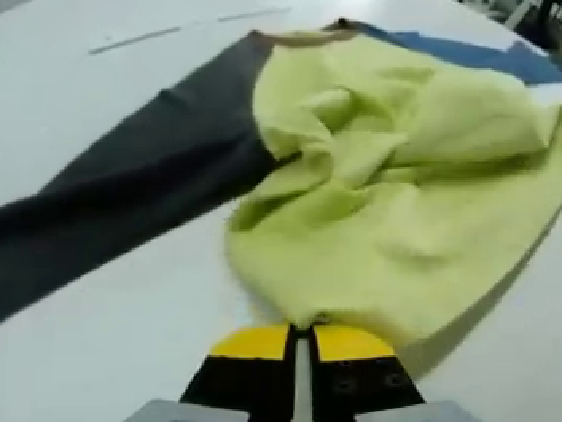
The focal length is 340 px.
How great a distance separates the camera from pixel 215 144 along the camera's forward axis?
226 millimetres

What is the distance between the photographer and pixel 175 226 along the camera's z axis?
19.4cm

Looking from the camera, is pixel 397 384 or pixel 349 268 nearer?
pixel 397 384

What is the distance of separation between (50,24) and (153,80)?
1.235ft

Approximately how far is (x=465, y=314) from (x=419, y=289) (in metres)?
0.042

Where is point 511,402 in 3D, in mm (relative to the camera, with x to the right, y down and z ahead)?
(122, 108, 129)

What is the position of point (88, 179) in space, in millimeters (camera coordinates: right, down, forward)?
(-130, -19, 199)

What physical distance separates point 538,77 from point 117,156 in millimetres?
542

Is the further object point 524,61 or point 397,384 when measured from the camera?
point 524,61

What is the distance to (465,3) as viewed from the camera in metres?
2.248

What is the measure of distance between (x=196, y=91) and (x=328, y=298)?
0.710 ft

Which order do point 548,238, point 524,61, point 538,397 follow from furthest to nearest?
point 524,61
point 548,238
point 538,397

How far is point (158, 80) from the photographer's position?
293 mm

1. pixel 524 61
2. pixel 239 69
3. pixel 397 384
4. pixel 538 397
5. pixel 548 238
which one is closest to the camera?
pixel 397 384

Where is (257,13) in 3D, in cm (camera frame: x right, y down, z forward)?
(-3.6, -27.2, 41.0)

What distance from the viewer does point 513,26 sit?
4.718 ft

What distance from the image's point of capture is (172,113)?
0.831ft

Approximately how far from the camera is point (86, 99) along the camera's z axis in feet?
0.898

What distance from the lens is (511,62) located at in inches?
14.80

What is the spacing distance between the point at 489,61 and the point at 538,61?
15.4 centimetres

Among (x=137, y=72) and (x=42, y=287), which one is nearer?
(x=42, y=287)

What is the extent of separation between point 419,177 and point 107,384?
0.212 metres

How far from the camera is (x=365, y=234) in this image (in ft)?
0.554
